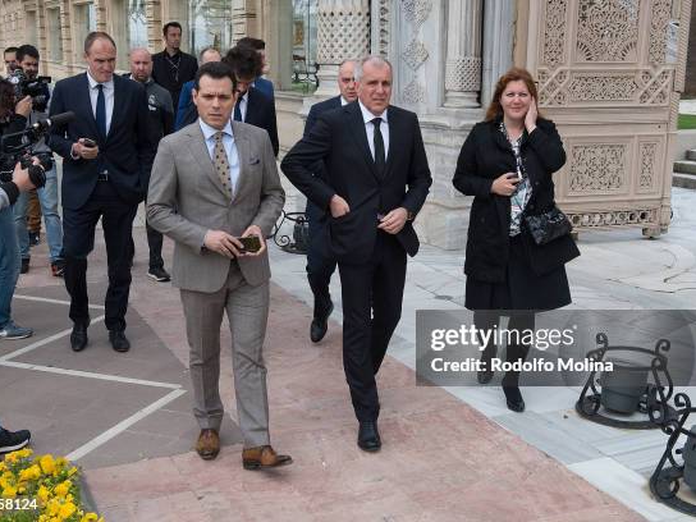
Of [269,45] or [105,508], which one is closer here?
[105,508]

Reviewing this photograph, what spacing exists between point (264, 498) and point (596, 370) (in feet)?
7.04

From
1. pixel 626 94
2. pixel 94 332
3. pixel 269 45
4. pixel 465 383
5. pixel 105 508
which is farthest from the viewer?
pixel 269 45

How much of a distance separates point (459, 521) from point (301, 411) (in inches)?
56.4

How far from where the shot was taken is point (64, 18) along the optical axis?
32780 millimetres

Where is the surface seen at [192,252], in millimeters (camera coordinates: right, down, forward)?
(-741, -40, 4037)

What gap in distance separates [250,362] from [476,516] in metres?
1.26

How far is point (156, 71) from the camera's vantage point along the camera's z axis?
10.2m

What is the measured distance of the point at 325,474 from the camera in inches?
162

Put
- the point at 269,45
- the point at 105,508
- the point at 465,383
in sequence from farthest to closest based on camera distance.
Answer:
the point at 269,45, the point at 465,383, the point at 105,508

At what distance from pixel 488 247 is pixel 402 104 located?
5499 mm

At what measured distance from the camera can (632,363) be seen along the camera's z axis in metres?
4.77

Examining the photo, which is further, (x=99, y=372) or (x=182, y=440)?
(x=99, y=372)

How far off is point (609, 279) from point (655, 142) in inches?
92.6

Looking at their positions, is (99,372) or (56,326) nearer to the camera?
(99,372)

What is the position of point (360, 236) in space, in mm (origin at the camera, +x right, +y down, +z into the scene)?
(61, -126, 4289)

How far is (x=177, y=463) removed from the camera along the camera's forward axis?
4.18 metres

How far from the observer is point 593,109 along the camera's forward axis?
29.2 feet

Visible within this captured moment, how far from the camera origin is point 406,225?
4.41m

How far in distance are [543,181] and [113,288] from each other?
305 cm

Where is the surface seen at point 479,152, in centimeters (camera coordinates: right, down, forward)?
(74, -61, 477)

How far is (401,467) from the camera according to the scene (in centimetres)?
419

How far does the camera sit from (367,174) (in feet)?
14.2
